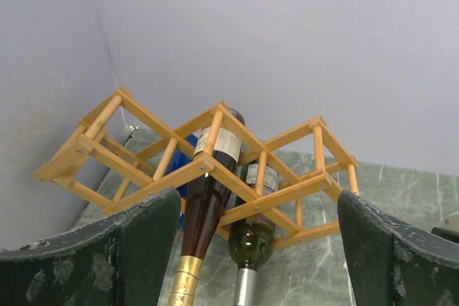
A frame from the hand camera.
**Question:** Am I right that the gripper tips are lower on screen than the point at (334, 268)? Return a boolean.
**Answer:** False

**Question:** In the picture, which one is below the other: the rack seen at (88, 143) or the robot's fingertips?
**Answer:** The robot's fingertips

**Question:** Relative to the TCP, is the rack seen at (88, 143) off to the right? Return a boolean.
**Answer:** False

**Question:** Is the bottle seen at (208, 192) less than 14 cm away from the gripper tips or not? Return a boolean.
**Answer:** False

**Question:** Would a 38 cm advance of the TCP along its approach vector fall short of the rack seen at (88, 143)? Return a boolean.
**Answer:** False

